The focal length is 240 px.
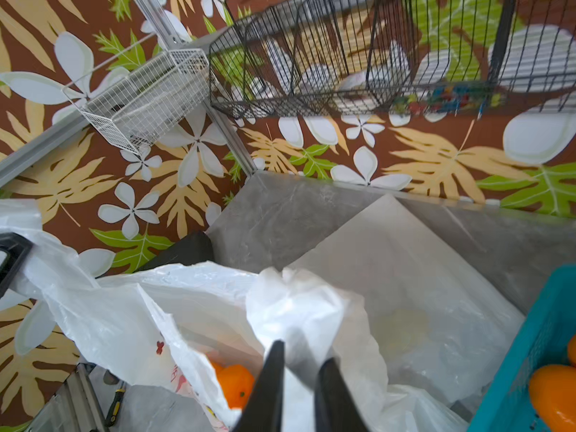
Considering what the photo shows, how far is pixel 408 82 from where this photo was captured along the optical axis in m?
0.410

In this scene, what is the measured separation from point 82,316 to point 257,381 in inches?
8.07

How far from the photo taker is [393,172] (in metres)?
0.573

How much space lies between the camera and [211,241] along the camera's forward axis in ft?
2.478

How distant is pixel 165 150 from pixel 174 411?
0.599 m

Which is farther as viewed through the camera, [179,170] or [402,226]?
[179,170]

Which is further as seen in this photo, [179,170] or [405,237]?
[179,170]

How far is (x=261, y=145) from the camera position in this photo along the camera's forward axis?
0.813 m

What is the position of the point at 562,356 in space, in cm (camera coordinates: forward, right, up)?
(30.1, 35.8, -17.0)

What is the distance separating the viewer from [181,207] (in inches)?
30.99

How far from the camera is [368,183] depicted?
65.0 centimetres

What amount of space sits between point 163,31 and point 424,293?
2.699 feet

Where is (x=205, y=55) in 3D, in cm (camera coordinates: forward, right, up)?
(57.7, -19.2, 35.2)

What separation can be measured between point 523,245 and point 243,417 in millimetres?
535

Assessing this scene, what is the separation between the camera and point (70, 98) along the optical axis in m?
0.546

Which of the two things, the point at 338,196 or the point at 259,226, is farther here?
the point at 259,226

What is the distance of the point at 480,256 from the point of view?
41.6 cm
